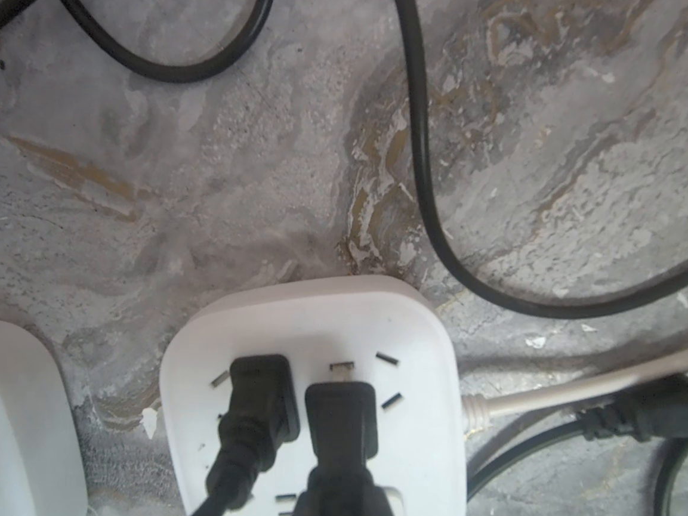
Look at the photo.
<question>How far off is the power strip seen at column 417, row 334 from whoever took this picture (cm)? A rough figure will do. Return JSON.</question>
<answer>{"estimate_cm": 12}</answer>
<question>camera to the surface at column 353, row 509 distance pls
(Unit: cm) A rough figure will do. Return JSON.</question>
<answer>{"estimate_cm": 8}</answer>
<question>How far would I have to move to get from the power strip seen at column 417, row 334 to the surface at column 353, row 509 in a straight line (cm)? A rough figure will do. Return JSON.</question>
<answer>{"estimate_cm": 5}</answer>
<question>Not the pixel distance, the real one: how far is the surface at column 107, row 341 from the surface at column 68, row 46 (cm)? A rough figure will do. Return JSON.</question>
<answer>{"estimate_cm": 10}</answer>
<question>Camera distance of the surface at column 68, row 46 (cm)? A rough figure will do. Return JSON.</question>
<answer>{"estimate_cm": 14}</answer>
